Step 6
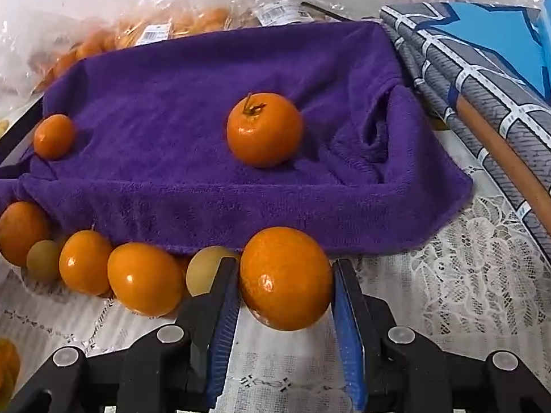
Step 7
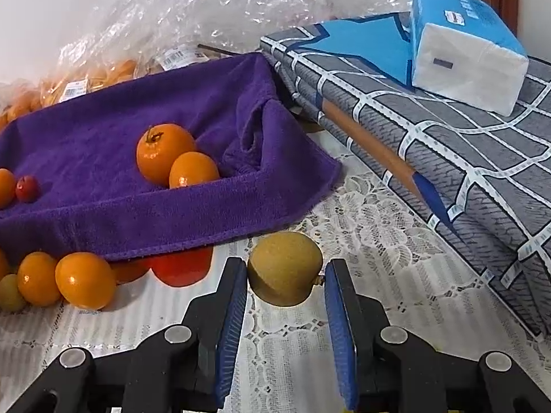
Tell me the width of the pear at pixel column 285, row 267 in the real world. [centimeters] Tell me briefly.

The pear at pixel column 285, row 267: about 2.4 centimeters.

